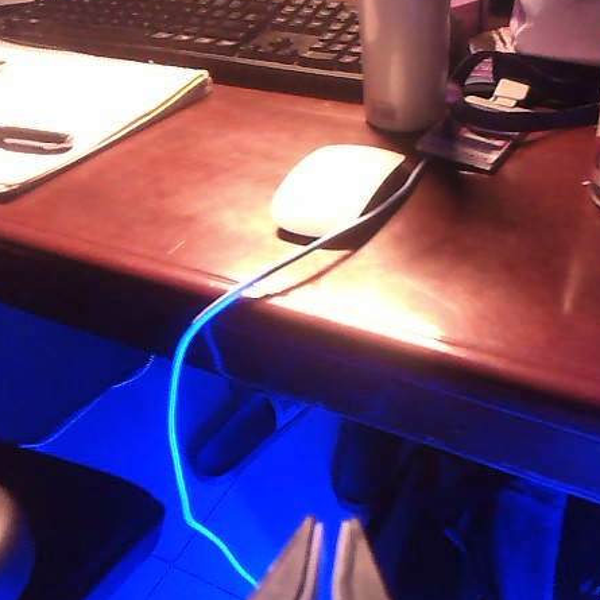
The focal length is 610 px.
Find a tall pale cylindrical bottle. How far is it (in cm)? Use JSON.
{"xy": [406, 38], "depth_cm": 42.9}
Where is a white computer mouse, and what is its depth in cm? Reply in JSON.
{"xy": [340, 192], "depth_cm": 37.0}
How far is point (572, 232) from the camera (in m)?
0.354
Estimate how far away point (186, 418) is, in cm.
118.4
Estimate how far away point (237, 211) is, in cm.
38.3
